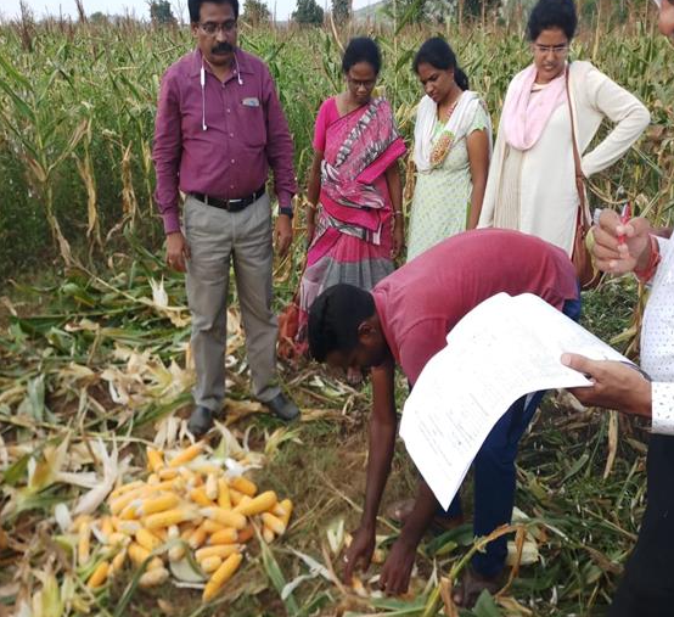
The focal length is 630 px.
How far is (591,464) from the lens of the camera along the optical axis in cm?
272

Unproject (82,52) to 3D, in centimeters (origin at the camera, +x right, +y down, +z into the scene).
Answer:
(-241, -242, 604)

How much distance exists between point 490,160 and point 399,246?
76 centimetres

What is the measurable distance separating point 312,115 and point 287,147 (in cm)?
258

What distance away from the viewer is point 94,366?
140 inches

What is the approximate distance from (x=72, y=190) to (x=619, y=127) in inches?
157

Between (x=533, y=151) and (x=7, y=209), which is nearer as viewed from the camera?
(x=533, y=151)

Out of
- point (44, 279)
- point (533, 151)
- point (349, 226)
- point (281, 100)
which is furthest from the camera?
point (281, 100)

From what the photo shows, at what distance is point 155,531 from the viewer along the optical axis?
2.39 m

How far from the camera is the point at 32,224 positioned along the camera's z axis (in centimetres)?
467

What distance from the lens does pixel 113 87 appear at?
4665mm

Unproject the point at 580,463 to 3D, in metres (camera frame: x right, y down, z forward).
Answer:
(1.05, 0.66, 2.70)

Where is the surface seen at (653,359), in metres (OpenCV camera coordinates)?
(0.65, 0.11, 1.30)

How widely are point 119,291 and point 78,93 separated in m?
1.88

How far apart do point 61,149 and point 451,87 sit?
313 centimetres

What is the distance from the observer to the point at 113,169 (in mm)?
5060

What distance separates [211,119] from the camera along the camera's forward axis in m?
2.86

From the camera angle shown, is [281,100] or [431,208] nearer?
[431,208]

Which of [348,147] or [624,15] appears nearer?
[348,147]

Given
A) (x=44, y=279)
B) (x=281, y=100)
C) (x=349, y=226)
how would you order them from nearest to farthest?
(x=349, y=226)
(x=44, y=279)
(x=281, y=100)

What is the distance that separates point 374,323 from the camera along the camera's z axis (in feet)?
6.42

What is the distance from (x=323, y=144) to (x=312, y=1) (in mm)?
17223

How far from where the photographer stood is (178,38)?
329 inches
